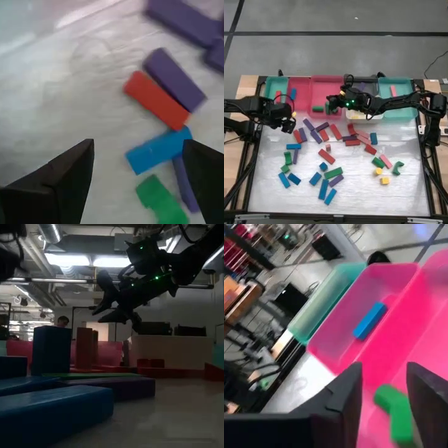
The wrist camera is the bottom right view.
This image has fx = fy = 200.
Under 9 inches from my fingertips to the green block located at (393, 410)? yes
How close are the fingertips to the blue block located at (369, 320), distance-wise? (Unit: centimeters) Around 25.4 centimeters, I'd say.
